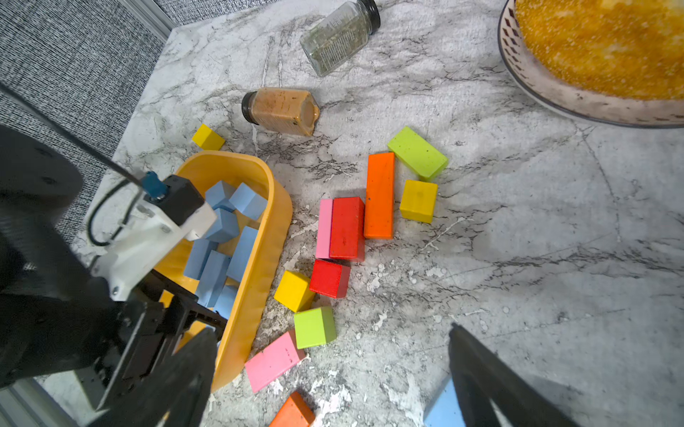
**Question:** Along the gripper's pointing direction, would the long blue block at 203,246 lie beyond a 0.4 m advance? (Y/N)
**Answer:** N.

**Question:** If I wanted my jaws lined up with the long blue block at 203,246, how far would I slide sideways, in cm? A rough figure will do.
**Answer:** Left: 18 cm.

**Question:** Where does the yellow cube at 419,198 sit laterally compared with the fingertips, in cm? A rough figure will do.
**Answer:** Right: 8 cm.

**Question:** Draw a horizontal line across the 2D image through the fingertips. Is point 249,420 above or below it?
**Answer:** Below.

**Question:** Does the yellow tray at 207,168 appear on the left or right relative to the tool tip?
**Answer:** Left.

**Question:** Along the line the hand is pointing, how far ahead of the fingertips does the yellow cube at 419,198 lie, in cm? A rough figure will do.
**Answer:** ~15 cm.

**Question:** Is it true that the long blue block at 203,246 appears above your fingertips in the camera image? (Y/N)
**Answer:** Y.

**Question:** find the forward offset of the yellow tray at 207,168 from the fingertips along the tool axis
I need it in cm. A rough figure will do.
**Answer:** ~24 cm.

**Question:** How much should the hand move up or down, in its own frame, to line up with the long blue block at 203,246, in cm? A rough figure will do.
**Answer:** Down: 10 cm.

